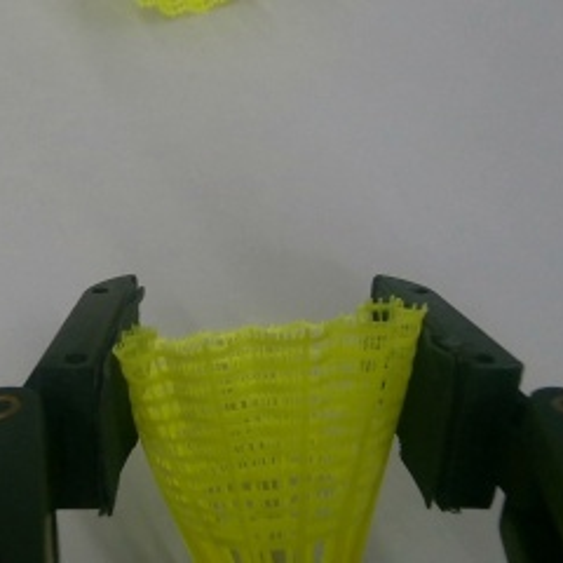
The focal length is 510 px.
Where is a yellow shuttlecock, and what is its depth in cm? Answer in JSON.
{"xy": [268, 402], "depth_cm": 7.4}
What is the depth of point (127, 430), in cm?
8.1
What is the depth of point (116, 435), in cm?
7.6
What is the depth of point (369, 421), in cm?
7.7
